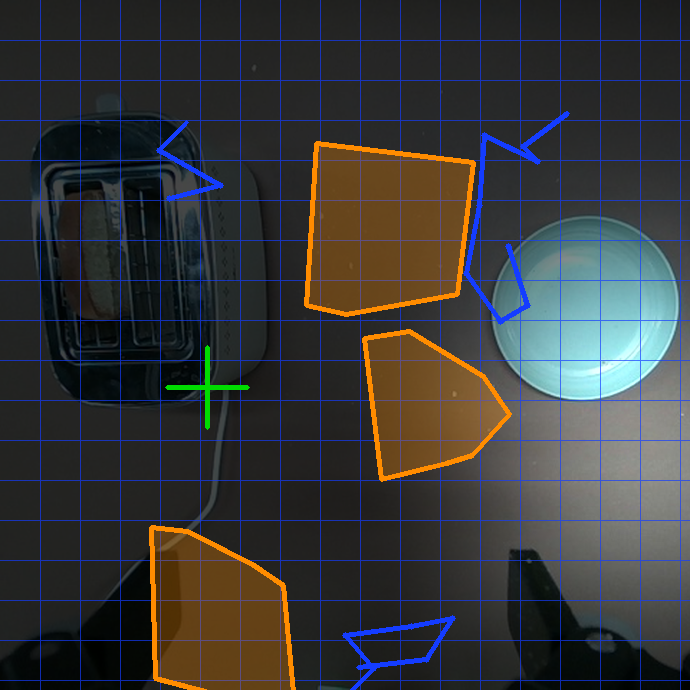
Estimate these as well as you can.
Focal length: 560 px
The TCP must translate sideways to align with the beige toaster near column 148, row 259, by 19.2 cm left.
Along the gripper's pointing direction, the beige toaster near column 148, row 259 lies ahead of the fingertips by 32.8 cm.
